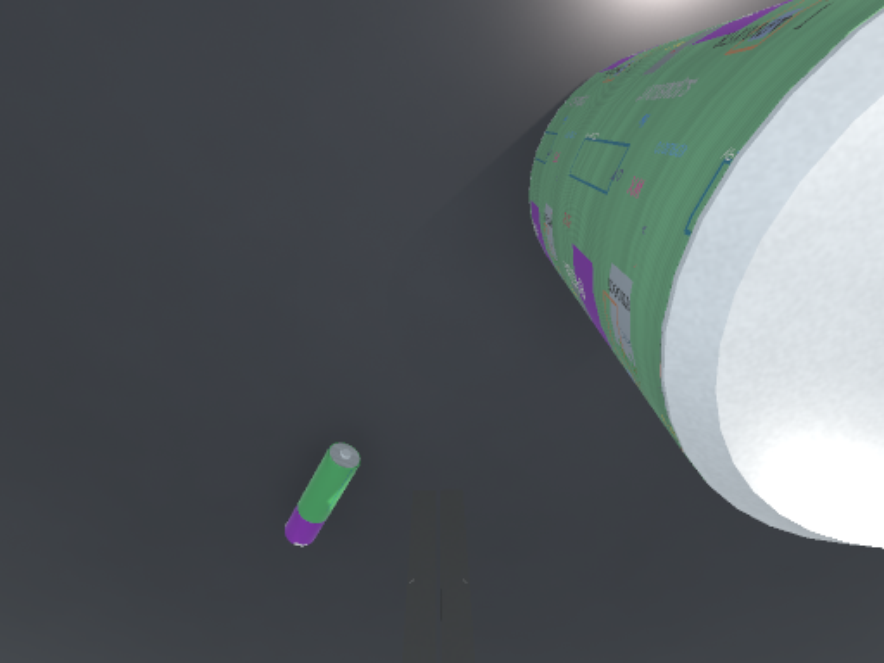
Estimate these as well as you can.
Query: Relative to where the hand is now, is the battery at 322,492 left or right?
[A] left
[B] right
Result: A
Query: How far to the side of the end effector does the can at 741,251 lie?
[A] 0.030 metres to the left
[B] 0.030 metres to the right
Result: B
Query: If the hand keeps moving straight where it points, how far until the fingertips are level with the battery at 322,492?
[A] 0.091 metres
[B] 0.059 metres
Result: B
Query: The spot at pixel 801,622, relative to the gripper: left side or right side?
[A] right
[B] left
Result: A
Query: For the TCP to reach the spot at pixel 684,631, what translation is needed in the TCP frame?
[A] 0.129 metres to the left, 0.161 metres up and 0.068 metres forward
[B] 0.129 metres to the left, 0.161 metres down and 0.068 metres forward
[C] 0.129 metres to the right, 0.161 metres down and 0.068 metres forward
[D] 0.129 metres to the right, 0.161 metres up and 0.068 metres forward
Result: C
